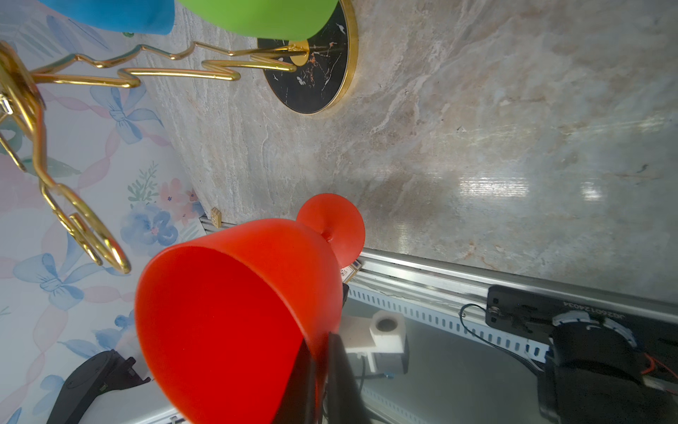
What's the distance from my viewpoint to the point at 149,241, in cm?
69.9 centimetres
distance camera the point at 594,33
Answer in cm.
19.2 centimetres
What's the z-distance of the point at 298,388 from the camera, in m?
0.067 metres
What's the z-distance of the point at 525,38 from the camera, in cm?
21.3 centimetres
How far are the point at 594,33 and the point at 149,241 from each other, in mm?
916 millimetres
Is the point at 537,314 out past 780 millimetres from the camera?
no
